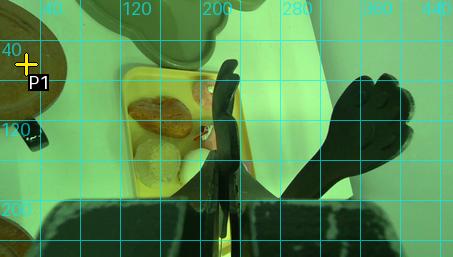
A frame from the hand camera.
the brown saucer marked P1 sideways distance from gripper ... left: 16 cm
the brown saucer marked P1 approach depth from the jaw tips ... 8 cm
